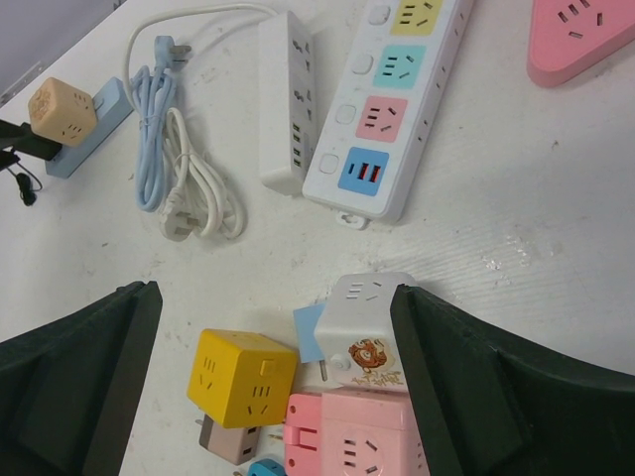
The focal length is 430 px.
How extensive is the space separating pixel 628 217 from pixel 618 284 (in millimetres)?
41

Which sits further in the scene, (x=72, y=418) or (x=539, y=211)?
(x=539, y=211)

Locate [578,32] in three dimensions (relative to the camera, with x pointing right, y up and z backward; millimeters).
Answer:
(158, 125, -271)

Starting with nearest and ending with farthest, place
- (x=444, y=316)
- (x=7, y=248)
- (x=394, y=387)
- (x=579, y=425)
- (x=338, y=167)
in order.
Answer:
(x=579, y=425)
(x=444, y=316)
(x=394, y=387)
(x=338, y=167)
(x=7, y=248)

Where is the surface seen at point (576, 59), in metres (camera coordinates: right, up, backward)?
(0.157, 0.109, -0.272)

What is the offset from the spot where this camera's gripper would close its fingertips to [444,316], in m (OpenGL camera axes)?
(0.047, -0.001, 0.040)

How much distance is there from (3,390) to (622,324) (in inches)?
12.00

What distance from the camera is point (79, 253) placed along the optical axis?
1.801 ft

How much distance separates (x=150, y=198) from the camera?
446mm

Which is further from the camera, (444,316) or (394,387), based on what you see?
(394,387)

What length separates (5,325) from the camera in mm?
618

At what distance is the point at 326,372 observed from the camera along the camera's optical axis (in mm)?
340

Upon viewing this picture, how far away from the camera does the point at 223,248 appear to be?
1.397 ft

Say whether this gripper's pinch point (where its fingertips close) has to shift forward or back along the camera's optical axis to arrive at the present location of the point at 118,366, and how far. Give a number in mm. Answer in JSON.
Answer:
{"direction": "back", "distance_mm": 38}

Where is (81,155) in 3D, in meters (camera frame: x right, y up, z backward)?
(-0.327, 0.115, -0.569)

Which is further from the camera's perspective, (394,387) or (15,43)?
(15,43)

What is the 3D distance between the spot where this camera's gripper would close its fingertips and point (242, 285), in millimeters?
266

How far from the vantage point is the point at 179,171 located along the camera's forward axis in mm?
444

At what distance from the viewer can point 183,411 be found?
16.45 inches

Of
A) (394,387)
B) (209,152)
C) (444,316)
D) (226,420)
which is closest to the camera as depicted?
(444,316)

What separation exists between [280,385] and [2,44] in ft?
2.515

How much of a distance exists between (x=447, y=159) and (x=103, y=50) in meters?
0.540

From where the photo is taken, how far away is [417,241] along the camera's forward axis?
0.332 m

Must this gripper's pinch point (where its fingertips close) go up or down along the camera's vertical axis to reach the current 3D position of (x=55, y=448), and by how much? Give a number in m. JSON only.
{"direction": "down", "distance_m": 0.023}

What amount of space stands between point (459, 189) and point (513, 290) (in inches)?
3.12

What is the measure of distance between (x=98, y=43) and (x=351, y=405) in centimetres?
63.3

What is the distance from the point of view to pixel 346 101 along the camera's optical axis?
0.348 m
